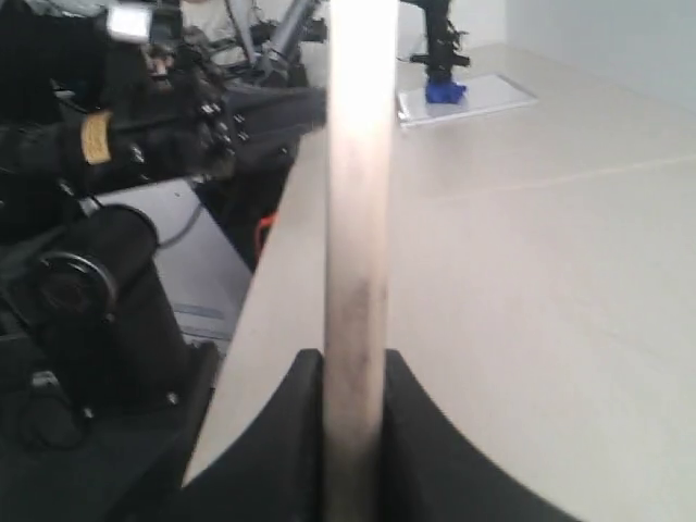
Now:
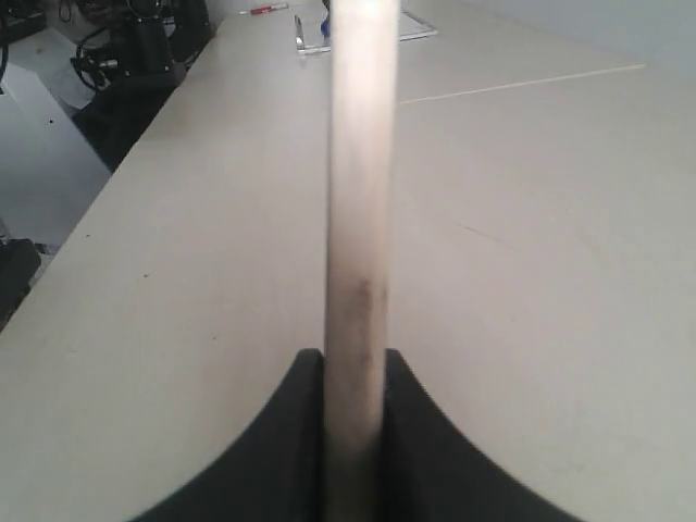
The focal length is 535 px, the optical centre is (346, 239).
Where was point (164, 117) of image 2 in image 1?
[289, 203]
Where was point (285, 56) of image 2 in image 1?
hidden
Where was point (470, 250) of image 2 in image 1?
[619, 370]
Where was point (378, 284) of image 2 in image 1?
moved
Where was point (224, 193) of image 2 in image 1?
hidden
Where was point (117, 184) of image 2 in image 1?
[264, 278]
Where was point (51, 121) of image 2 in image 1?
[177, 194]
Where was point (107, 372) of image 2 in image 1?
hidden
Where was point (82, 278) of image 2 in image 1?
[257, 381]
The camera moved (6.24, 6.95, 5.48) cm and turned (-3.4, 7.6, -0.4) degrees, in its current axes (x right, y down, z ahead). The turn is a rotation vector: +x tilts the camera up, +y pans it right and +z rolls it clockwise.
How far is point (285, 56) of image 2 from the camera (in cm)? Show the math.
In image 1: hidden, so can't triangulate
Depth ≈ 111.7 cm
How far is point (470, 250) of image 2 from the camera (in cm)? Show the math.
In image 1: (619, 370)
Lens distortion: small
Corrected for the turn = (619, 370) rotated by (3.4, -7.6, 0.4) degrees = (531, 332)
Parallax in y = 332 - 250 = 82 px
Pixels from centre = 332 - 239 = 93 px
Depth = (focal length × move down - pixels from centre × move ahead) / parallax = (535 × 6.95 - 93 × 5.48) / 82 = (3718.25 - 509.64) / 82 = 3208.61 / 82 = 39.1 cm
